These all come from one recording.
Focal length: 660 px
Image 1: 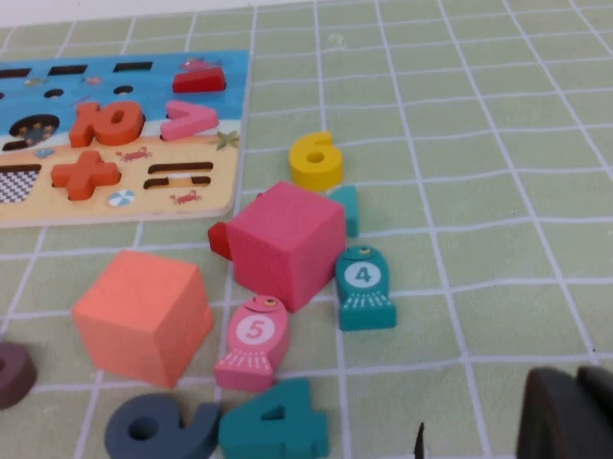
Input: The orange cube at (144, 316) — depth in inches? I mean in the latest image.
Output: 9.6 inches from the camera.
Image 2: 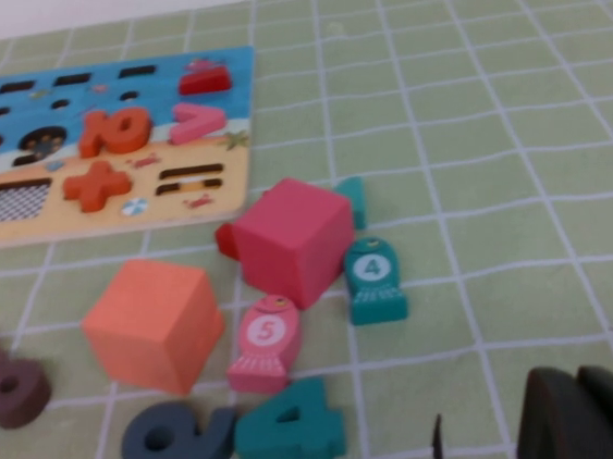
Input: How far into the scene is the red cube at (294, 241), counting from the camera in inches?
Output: Close to 10.4 inches.
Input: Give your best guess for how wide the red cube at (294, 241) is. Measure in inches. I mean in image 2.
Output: roughly 2.4 inches
